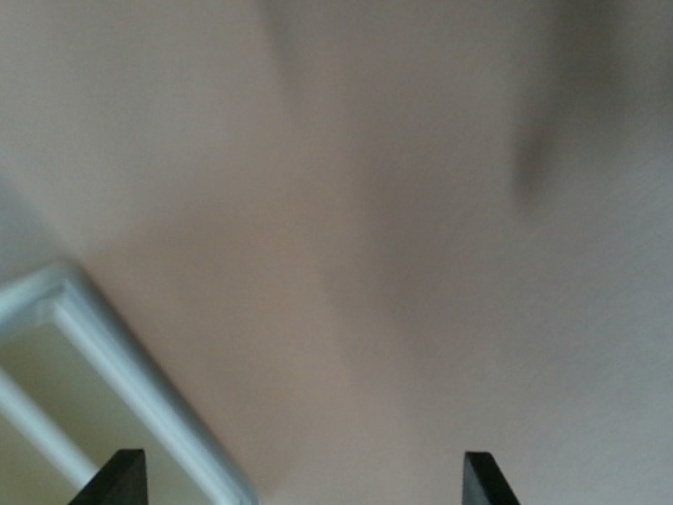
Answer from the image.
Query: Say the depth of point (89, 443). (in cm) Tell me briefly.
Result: Close to 41.0 centimeters.
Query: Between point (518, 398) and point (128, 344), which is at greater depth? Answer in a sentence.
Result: Point (128, 344) is further.
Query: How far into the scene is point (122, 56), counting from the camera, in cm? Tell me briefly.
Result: Roughly 25.3 centimeters.
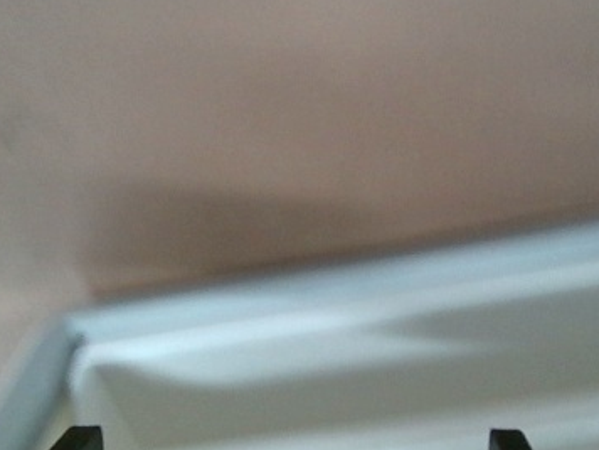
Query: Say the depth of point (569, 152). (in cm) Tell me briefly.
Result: Close to 22.8 centimeters.
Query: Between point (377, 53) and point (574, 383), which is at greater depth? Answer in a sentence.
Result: Point (574, 383) is further.
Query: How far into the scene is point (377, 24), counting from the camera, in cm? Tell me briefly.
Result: Roughly 21.1 centimeters.
